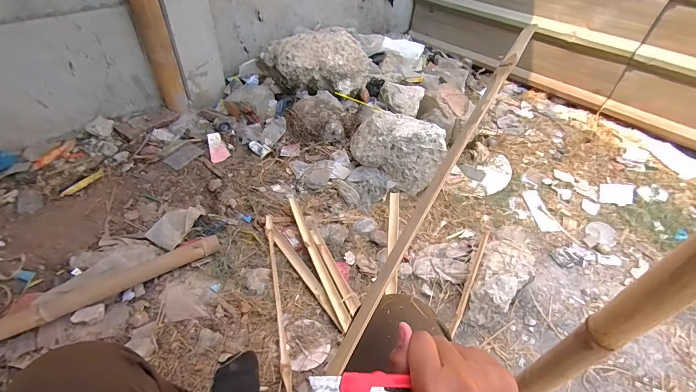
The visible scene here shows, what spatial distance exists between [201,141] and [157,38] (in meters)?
0.375

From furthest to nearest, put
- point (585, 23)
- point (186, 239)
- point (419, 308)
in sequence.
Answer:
point (585, 23), point (186, 239), point (419, 308)

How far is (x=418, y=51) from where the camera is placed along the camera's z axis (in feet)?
5.709

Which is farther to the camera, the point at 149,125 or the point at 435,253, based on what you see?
the point at 149,125

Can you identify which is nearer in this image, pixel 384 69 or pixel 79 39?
pixel 79 39

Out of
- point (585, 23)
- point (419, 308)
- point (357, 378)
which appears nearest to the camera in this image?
point (357, 378)

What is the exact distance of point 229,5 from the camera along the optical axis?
133.5 centimetres

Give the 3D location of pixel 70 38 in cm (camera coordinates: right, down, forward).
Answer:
(-87.1, -49.4, 105.4)

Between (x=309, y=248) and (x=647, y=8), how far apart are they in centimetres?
159.0

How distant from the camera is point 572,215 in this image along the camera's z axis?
1200 millimetres

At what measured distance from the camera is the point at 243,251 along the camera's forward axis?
98.8 cm

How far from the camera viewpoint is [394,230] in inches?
38.84

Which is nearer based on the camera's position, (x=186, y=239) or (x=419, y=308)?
(x=419, y=308)

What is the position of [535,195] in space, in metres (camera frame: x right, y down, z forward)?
(0.706, -0.001, 1.261)

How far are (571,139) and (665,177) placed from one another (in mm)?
357

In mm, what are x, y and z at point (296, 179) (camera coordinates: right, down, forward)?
(-188, -61, 1221)

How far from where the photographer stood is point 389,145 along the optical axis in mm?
1148

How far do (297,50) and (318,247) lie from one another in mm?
841

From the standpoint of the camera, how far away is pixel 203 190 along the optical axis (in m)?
1.161

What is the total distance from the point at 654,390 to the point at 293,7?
182.7 centimetres

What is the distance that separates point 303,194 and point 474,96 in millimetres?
1087

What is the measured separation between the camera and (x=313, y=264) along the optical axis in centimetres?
96.7

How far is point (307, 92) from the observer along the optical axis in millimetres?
1427
